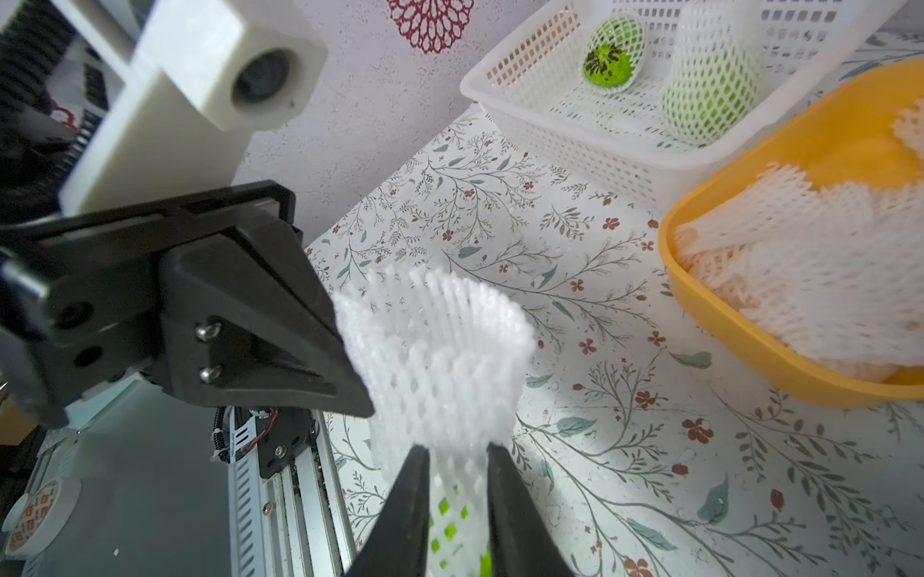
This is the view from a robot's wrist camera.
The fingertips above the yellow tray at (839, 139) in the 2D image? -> No.
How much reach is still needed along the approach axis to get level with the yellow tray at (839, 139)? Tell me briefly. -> Around 23.5cm forward.
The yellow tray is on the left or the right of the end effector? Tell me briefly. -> Confirmed: right.
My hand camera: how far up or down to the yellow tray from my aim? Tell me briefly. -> Should be 6.7cm up.
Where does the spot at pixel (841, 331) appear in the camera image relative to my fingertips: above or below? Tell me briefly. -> In the camera image, the spot at pixel (841, 331) is above the fingertips.
